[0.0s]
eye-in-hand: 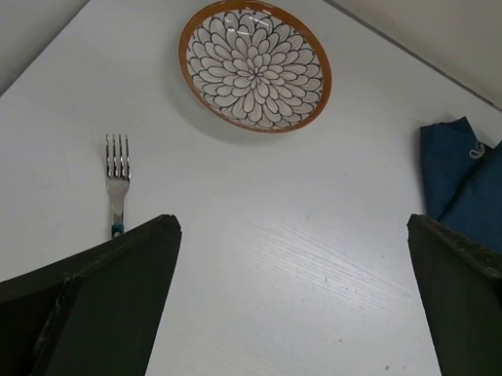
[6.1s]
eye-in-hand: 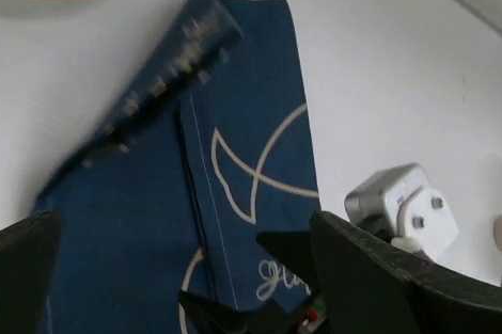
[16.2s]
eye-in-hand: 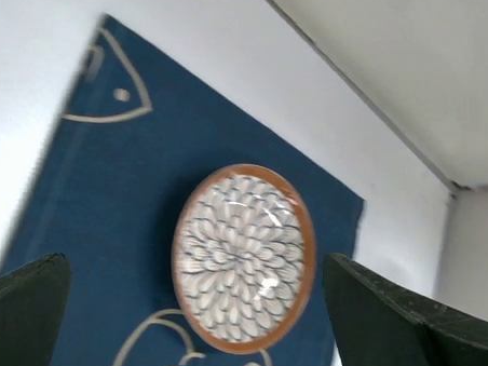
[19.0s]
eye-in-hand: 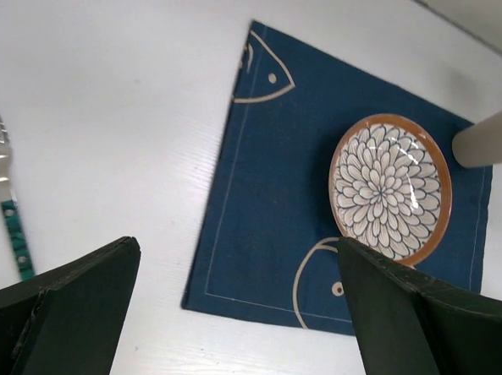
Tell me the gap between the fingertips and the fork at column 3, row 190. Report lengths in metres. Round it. 0.29
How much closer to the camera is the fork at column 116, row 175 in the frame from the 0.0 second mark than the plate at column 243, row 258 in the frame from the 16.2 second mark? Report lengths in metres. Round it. 0.07
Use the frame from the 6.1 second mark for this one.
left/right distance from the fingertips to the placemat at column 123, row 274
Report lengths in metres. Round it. left 0.06
